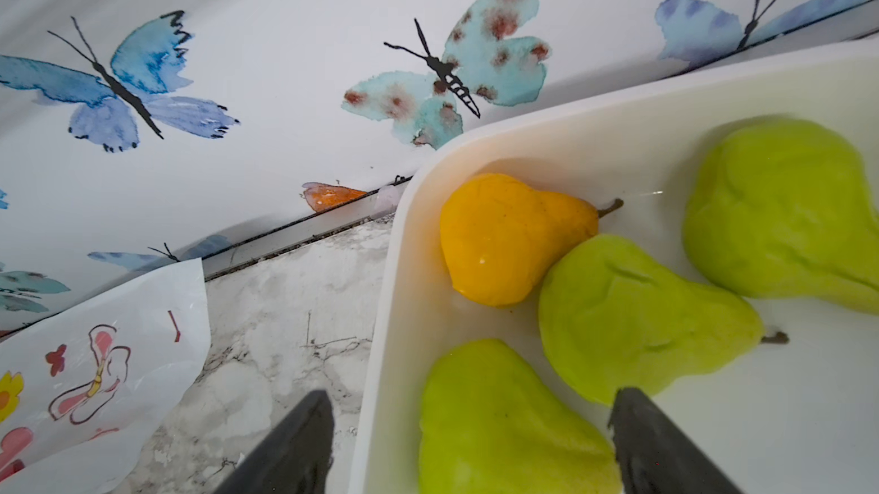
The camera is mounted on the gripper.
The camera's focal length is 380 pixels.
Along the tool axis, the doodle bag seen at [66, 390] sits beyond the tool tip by 12.8 centimetres.
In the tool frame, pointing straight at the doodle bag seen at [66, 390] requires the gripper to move down.
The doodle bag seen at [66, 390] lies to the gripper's left.
